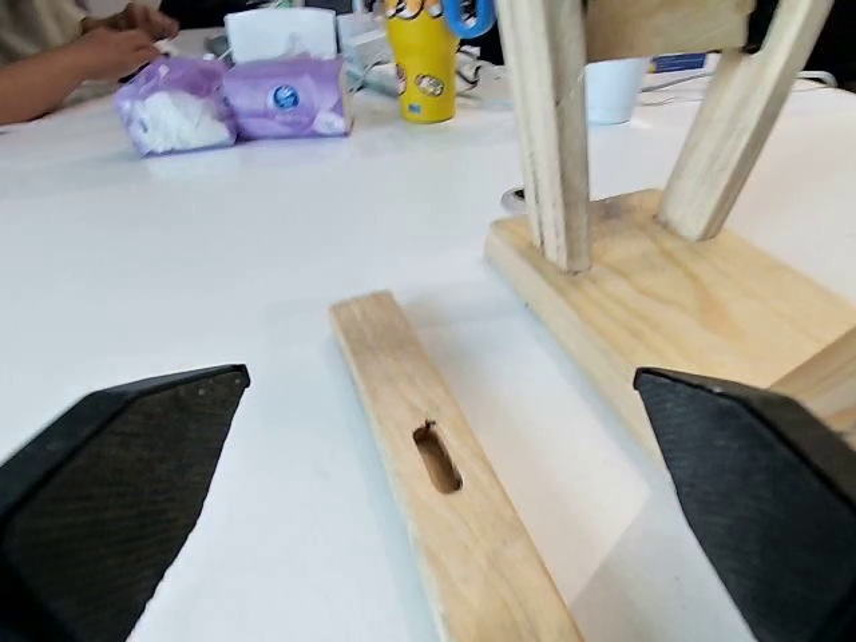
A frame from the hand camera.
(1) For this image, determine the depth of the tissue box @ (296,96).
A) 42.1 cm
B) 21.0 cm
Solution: A
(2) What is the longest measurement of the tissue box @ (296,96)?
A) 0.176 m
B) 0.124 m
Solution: B
